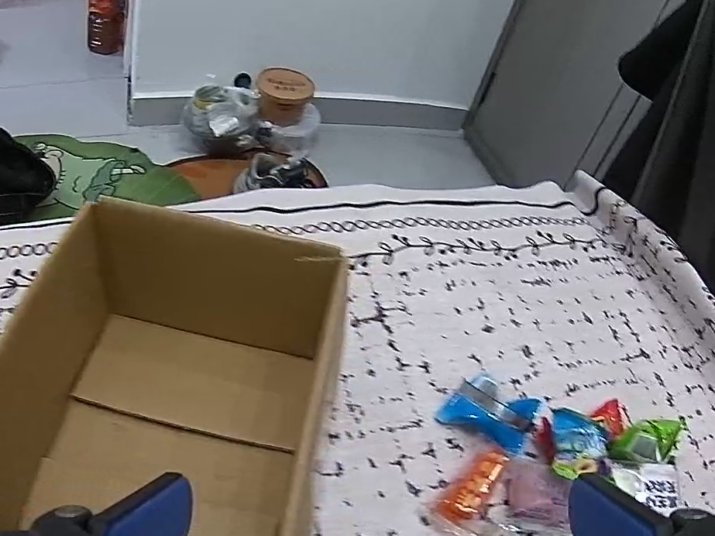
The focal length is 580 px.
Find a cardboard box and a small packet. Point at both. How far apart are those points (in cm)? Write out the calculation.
Cardboard box: pixel (170, 338), depth ≈ 34.8 cm
Small packet: pixel (475, 405), depth ≈ 35.6 cm
Offset across the image ≈ 19.6 cm
Depth offset = 35.6 - 34.8 = 0.8 cm
Distance = √(offset across the image² + depth offset²) = √(19.6² + 0.8²) = 19.6 cm
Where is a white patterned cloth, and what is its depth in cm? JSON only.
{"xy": [557, 293], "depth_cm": 46.3}
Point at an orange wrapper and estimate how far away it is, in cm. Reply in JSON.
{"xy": [462, 503], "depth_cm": 31.0}
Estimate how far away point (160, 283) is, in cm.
32.8
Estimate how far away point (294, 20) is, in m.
1.17
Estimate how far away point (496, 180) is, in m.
1.45
